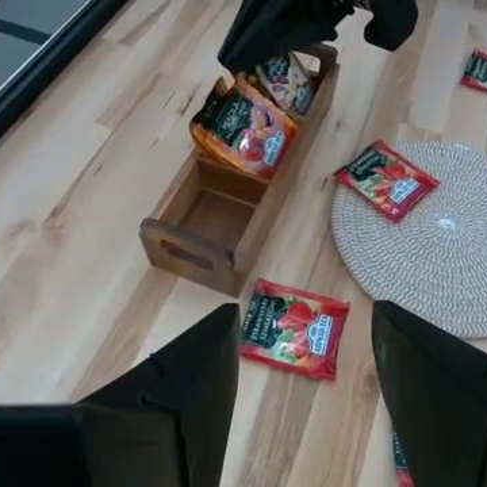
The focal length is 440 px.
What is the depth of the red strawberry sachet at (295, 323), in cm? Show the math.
Actual size ~ 6.4 cm
Edges: (283, 369), (305, 290)
Size in pixels = sqrt((305 - 283)**2 + (369 - 290)**2) = 82 px
Depth = focal length * actual size / size in pixels = 440 * 6.4 / 82 = 34.3 cm
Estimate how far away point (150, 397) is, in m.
0.062
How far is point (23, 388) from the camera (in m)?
0.307
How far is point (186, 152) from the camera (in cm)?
41.9
